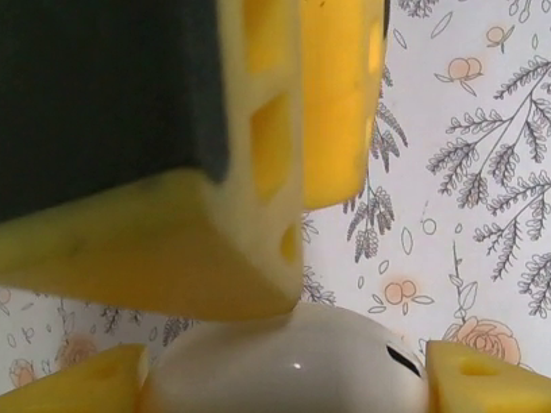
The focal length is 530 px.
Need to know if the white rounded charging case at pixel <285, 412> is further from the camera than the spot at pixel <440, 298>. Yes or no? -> no
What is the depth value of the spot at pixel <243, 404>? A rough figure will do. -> Somewhere near 7 centimetres.
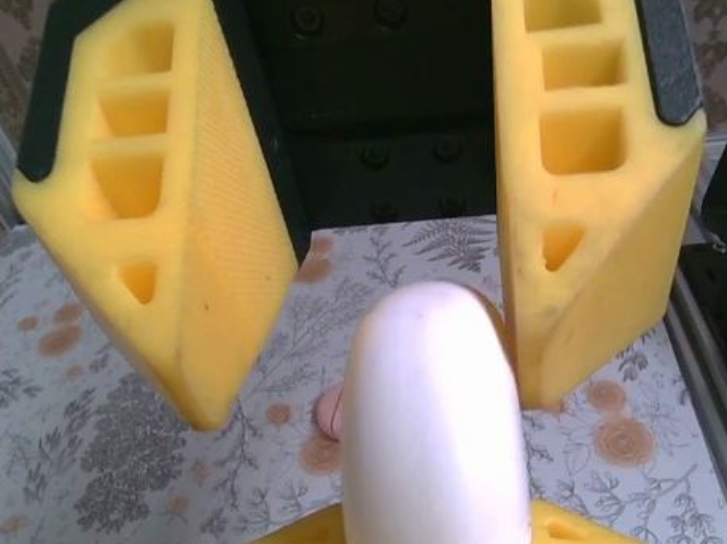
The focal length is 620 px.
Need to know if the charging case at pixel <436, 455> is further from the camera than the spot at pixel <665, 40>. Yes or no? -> no
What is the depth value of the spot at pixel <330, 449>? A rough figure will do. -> Somewhere near 44 centimetres.
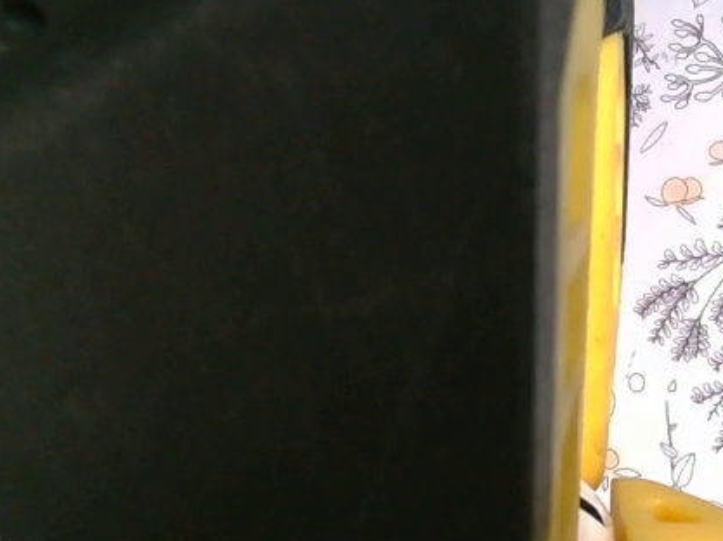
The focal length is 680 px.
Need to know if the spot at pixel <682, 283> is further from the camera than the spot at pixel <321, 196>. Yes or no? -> yes
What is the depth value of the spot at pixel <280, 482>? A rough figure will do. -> Somewhere near 4 centimetres.
